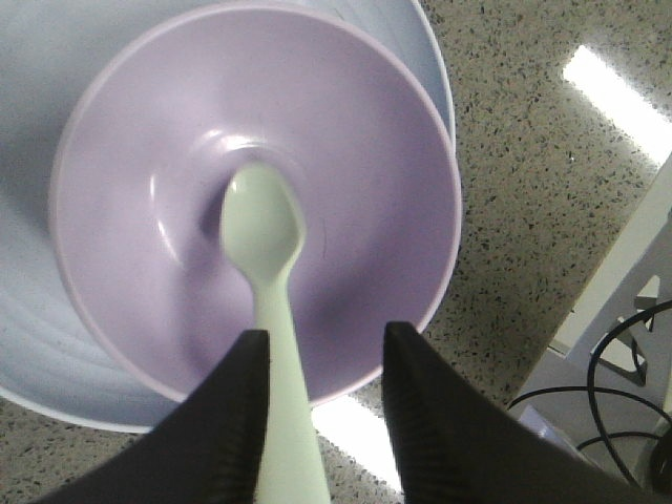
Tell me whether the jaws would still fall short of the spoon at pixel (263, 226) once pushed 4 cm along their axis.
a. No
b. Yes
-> b. Yes
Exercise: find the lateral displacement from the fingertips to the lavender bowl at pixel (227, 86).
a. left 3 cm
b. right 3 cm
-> a. left 3 cm
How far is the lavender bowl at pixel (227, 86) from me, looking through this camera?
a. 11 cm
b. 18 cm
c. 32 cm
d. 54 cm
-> b. 18 cm
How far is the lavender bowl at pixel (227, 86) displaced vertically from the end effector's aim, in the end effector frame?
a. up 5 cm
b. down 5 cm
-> a. up 5 cm
